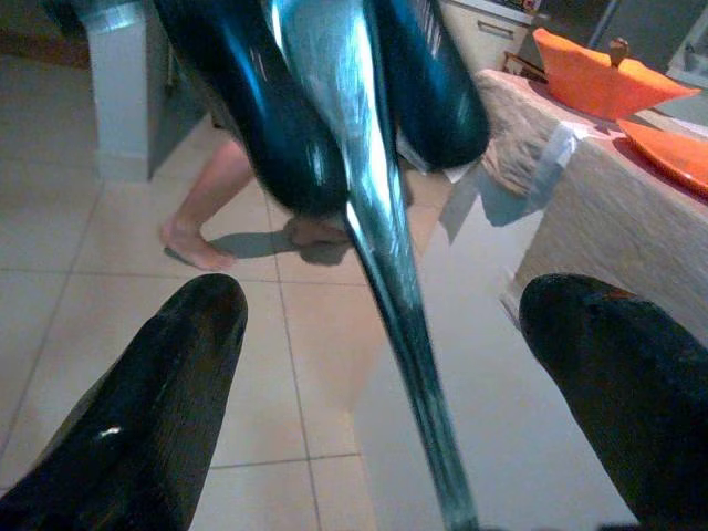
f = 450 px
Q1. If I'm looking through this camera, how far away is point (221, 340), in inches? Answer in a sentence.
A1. Measured from the camera, point (221, 340) is 3.4 in away.

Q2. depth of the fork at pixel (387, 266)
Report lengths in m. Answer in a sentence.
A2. The estimated depth of the fork at pixel (387, 266) from the camera is 0.084 m.

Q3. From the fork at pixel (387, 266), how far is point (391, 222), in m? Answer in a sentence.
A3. In the real scene, the fork at pixel (387, 266) and point (391, 222) are separated by 0.008 m, point to point.

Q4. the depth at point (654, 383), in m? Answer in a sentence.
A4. The camera is separated from point (654, 383) by 0.064 m.

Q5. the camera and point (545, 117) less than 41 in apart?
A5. Yes

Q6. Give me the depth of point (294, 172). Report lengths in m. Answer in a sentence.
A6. The depth of point (294, 172) is 0.075 m.

